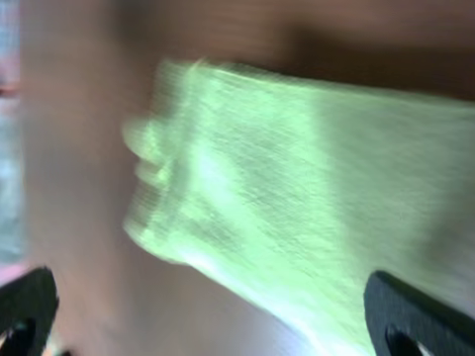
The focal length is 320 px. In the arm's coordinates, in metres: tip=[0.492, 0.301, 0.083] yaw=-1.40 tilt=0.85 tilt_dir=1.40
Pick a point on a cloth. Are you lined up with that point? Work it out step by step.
Cloth: pixel (321, 182)
Going straight down, the gripper lands at: (338, 230)
Offset right in the image ≈ -0.011 m
Offset up in the image ≈ 0.021 m
Image right, in the arm's axes = (cos(yaw), sin(yaw)) = (cos(-1.40), sin(-1.40)) = (0.170, -0.985)
Image up, in the arm's axes = (-sin(yaw), cos(yaw)) = (0.985, 0.170)
Move = offset right · image right + offset up · image up = -0.011 · (0.170, -0.985) + 0.021 · (0.985, 0.170) = (0.019, 0.014) m
New position = tip + move = (0.492, 0.301) + (0.019, 0.014) = (0.511, 0.315) m
Distance to move = √(0.019² + 0.014²) = 0.024 m
Lined up (within 0.02 m)? 0.024 ≥ 0.02, so no
